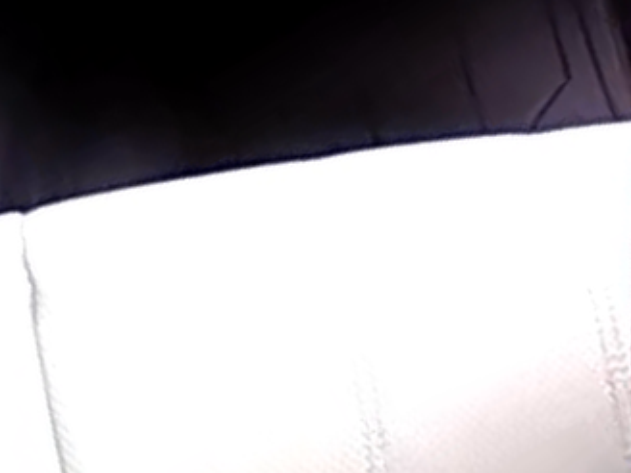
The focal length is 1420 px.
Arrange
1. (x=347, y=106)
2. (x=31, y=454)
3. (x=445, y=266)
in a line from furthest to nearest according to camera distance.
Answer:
(x=347, y=106) → (x=445, y=266) → (x=31, y=454)

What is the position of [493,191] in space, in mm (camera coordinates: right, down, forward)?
(80, -20, 645)

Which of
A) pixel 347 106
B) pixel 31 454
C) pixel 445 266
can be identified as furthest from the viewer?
pixel 347 106

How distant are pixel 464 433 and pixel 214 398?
0.355 feet

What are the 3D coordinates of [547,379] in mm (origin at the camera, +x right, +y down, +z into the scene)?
(101, 63, 620)

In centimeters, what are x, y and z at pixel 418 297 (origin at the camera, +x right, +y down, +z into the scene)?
(4.5, 2.7, 62.7)

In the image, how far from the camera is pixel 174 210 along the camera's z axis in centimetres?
62.1

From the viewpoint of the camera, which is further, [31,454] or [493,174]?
[493,174]

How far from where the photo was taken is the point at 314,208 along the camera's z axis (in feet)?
2.071

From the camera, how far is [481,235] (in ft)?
2.093

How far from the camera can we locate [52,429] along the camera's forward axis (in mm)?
570

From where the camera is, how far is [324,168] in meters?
0.641

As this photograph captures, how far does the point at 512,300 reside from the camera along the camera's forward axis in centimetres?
63.0

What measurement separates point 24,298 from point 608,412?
0.832 ft

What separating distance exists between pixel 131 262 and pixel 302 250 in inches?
2.97

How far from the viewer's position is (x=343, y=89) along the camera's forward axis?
44.33 inches

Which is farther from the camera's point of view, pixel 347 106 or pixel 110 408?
pixel 347 106

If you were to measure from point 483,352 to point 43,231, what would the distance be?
0.197 meters

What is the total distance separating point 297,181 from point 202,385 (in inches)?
4.08

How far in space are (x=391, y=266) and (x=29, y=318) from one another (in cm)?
16.0

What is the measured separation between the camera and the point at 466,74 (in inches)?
44.28

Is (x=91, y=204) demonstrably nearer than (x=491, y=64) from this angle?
Yes

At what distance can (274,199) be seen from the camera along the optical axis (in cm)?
63.0
